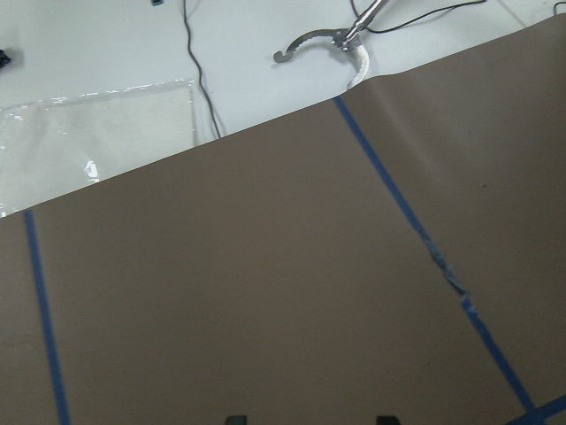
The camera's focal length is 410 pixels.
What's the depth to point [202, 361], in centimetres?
40.4 centimetres
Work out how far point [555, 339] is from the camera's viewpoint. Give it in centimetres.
39.0 centimetres
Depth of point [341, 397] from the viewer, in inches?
15.0 inches
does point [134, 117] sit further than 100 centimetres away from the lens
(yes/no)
no
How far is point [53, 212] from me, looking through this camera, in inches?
19.0 inches
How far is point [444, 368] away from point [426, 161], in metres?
0.228 metres
